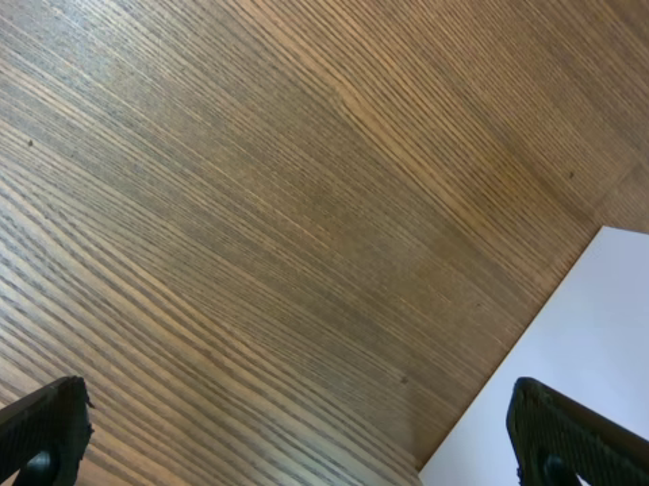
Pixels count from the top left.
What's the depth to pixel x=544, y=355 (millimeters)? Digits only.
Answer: 248
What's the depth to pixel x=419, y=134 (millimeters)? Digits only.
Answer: 230
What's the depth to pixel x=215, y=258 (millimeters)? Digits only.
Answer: 217
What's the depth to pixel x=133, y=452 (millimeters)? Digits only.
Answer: 228
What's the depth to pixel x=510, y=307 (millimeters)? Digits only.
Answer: 264
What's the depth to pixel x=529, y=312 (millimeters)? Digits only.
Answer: 268
